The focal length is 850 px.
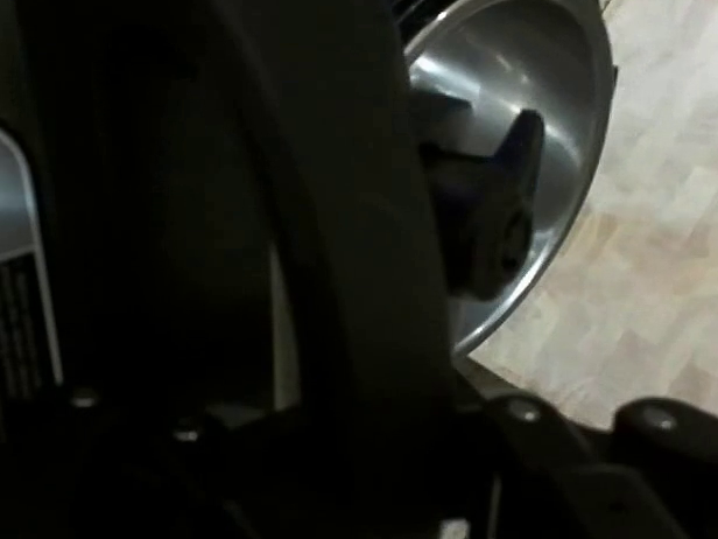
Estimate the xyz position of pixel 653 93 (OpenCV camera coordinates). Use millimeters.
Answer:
(253, -152, 792)

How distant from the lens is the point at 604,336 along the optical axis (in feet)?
2.441

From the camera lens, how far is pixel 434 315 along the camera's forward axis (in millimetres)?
129

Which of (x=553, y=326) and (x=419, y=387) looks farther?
(x=553, y=326)

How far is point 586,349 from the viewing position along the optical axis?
74.7cm

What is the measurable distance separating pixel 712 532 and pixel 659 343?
0.634 m

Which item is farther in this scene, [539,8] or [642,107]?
[642,107]

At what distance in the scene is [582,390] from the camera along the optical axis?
2.418 feet

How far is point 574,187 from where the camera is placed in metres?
0.464

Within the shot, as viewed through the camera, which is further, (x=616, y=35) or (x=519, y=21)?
(x=616, y=35)

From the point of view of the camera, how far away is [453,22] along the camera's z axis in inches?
13.61

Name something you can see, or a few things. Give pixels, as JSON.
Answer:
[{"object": "rice cooker", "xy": [516, 68]}]

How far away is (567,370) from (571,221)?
300 millimetres

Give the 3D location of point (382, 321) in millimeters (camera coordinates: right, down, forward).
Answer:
(3, 8, 125)

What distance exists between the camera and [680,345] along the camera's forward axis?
715mm

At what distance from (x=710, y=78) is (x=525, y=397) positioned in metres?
0.714

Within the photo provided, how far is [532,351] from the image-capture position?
767mm

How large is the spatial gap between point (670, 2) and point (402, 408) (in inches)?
30.57
